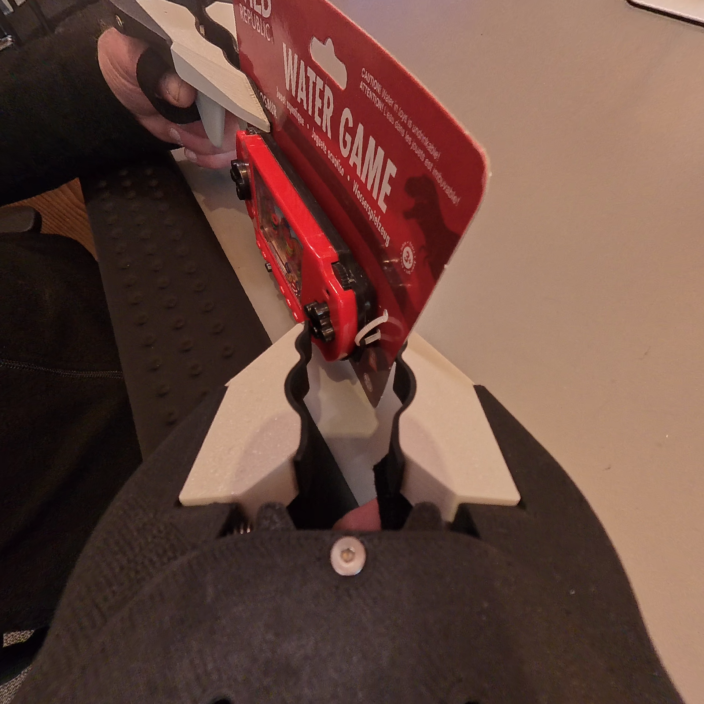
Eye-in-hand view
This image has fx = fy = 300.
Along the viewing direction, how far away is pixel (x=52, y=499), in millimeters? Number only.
221
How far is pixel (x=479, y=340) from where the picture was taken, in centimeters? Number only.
19.1
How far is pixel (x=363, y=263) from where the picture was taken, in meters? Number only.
0.123
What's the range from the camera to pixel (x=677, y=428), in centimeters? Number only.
15.4
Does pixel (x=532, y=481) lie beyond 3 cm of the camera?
Yes.
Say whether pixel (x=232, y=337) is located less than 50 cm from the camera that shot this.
Yes.
